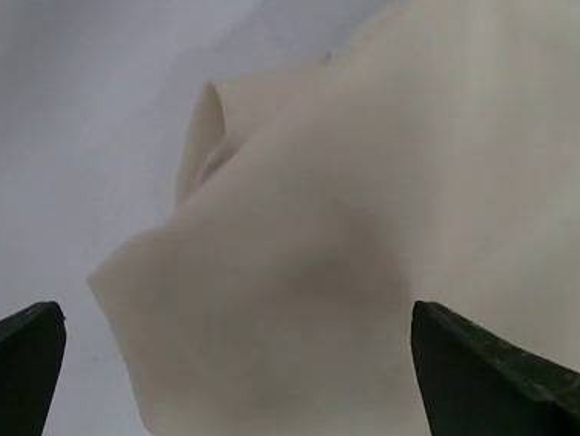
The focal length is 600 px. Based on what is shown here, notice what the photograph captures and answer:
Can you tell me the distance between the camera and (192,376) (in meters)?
0.232

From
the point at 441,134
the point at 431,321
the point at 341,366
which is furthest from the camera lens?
the point at 341,366

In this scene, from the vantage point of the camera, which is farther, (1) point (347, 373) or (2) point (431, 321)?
(1) point (347, 373)

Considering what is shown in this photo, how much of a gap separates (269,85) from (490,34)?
0.230 feet

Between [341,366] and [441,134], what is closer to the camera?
[441,134]

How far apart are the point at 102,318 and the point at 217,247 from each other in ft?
0.280

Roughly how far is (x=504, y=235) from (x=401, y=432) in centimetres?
8.5

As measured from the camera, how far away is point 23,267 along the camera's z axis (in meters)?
0.263

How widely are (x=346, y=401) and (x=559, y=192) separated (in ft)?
0.346

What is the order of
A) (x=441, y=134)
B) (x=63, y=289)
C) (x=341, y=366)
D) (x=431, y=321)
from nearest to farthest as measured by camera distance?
(x=431, y=321) → (x=441, y=134) → (x=341, y=366) → (x=63, y=289)

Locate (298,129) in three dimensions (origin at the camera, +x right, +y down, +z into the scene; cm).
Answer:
(0.2, -2.8, 19.7)

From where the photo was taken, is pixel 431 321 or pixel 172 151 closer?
pixel 431 321

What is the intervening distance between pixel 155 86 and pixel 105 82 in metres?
0.021

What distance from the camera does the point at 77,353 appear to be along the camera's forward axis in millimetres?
274

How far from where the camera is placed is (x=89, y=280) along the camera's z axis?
0.239 m

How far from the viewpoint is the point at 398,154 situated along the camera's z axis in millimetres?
196

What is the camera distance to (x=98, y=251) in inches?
9.81

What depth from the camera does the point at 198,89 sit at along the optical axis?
0.214 meters

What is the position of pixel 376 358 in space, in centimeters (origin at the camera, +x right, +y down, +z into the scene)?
(3.2, 5.2, 22.0)

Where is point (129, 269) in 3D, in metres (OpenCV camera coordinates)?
(-0.060, 0.019, 0.221)

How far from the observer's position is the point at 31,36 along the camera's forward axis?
0.221 m

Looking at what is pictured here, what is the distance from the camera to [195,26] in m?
0.206

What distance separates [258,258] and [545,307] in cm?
9.8
